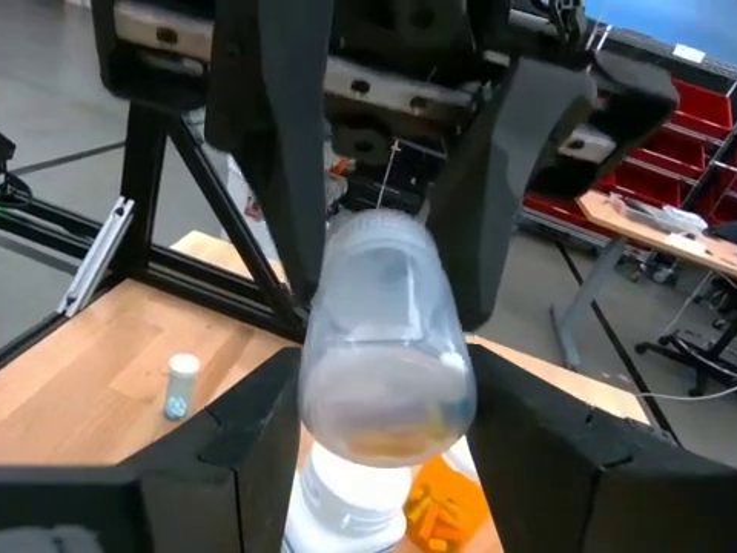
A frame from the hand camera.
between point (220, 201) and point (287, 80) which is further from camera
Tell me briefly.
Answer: Point (220, 201), it's more distant.
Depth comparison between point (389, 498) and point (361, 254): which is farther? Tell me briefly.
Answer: The farther one is point (389, 498).
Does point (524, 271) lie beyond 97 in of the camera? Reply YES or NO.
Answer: YES
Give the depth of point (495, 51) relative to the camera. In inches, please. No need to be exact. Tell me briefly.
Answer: Close to 6 in.
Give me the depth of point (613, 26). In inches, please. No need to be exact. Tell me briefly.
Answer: Estimated at 157 in.
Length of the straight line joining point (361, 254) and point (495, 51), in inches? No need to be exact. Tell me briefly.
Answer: Best guess: 4 in.
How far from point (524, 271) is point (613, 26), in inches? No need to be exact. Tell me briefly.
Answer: approx 82 in
